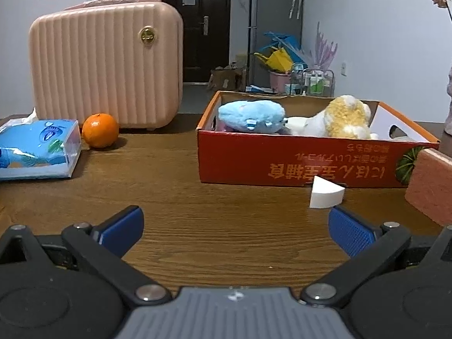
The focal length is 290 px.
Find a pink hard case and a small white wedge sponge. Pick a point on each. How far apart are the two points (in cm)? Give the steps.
Pink hard case: pixel (107, 63), depth ~ 46.6 cm
Small white wedge sponge: pixel (326, 193), depth ~ 31.2 cm
Difference across the image ~ 38.2 cm
Depth difference = 46.6 - 31.2 = 15.4 cm
Straight-line distance = sqrt(difference across the image**2 + depth difference**2) = sqrt(38.2**2 + 15.4**2) = 41.2 cm
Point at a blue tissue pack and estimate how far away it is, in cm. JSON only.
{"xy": [33, 154], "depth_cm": 31.8}
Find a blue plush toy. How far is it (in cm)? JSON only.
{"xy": [252, 116], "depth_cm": 35.8}
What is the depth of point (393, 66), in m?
1.248
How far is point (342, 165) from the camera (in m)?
0.344
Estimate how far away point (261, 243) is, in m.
0.261
